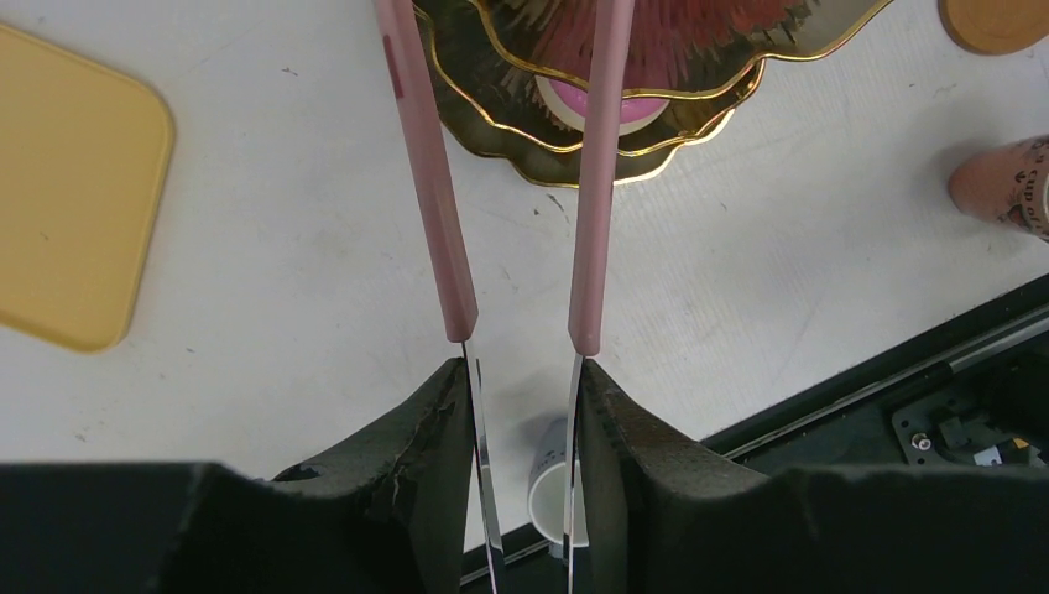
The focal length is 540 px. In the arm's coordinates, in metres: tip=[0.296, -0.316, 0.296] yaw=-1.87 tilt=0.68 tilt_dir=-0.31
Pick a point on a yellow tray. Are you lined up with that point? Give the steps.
Yellow tray: at (85, 120)
Spot straight below the gripper: (529, 260)
Gap right in the picture ≈ -0.324 m
Gap up in the picture ≈ 0.103 m
Picture right, in the arm's axes = (cos(yaw), sin(yaw)) = (cos(-1.87), sin(-1.87)) = (-0.295, -0.956)
Picture up, in the arm's axes = (-sin(yaw), cos(yaw)) = (0.956, -0.295)
Move = gap right × picture right + gap up × picture up = -0.324 × (-0.295, -0.956) + 0.103 × (0.956, -0.295) = (0.194, 0.279) m
Target = tip + move = (0.296, -0.316) + (0.194, 0.279) = (0.490, -0.037) m
Length of the move = √(0.194² + 0.279²) = 0.340 m
Lined up (within 0.02 m)? 0.340 ≥ 0.02, so no
